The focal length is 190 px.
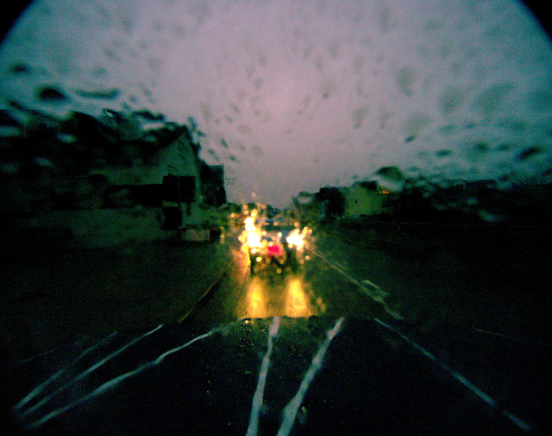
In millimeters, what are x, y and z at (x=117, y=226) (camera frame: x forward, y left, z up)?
(10967, 9005, -335)

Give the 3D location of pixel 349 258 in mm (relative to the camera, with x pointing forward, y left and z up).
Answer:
(7560, -2835, -1503)

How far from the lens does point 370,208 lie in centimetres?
4082

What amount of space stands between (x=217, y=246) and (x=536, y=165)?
20.6 m

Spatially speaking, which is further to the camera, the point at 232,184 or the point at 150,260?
the point at 232,184

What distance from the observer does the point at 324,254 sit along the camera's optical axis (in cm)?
848

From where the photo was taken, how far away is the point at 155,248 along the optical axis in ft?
33.6

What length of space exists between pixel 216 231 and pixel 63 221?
35.3ft

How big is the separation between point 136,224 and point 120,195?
274 cm

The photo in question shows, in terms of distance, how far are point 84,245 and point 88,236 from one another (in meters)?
0.58

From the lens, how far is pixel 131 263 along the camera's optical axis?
713 cm

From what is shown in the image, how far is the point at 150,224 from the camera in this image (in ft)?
36.6

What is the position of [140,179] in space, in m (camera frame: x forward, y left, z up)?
(14.00, 9.84, 2.90)

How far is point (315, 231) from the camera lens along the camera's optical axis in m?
19.8

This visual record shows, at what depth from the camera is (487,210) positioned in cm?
2287

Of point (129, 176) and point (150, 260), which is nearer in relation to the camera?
point (150, 260)

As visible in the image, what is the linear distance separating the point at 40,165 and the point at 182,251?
43.8 ft

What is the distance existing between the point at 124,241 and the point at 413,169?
41005mm

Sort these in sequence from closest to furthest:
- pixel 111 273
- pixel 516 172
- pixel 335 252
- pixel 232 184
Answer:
pixel 111 273 → pixel 335 252 → pixel 516 172 → pixel 232 184

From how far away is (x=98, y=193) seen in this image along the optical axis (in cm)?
1253

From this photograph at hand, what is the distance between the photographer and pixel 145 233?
11142mm

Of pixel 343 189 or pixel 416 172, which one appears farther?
pixel 343 189

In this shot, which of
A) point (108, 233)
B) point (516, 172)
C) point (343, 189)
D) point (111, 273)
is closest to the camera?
point (111, 273)
